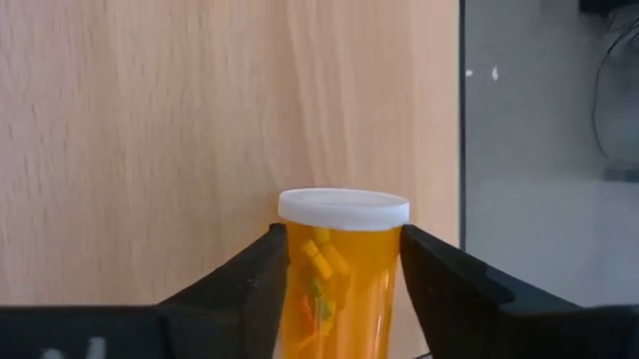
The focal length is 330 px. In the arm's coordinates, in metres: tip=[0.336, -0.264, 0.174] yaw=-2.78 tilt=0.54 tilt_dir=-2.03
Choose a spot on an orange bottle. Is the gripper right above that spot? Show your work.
Orange bottle: pixel (342, 269)
Where the gripper would land: (348, 235)
Gap right in the image ≈ -0.009 m
Gap up in the image ≈ -0.009 m
Image right, in the arm's axes = (cos(yaw), sin(yaw)) = (cos(-2.78), sin(-2.78)) = (-0.935, -0.354)
Image up, in the arm's axes = (-sin(yaw), cos(yaw)) = (0.354, -0.935)
Move = gap right × image right + gap up × image up = -0.009 × (-0.935, -0.354) + (-0.009) × (0.354, -0.935) = (0.005, 0.012) m
Target = tip + move = (0.336, -0.264) + (0.005, 0.012) = (0.341, -0.252) m
Distance to move = √(0.005² + 0.012²) = 0.013 m
Lined up (within 0.02 m)? 0.013 < 0.02, so yes
